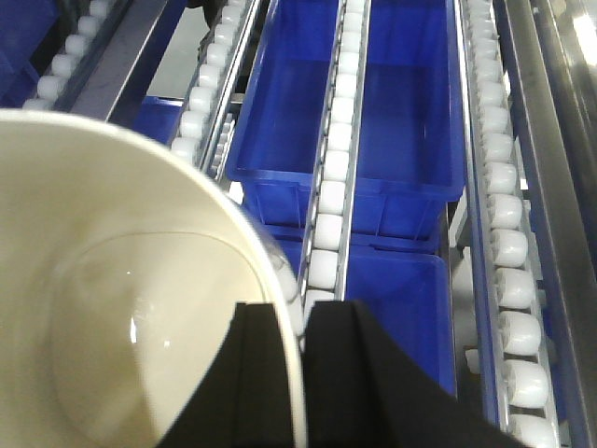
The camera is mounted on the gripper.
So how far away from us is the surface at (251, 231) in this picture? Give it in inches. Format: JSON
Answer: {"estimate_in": 4.5}
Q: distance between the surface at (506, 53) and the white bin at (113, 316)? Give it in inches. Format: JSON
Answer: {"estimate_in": 20.8}
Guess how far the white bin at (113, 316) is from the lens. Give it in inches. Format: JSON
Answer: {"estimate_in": 7.1}
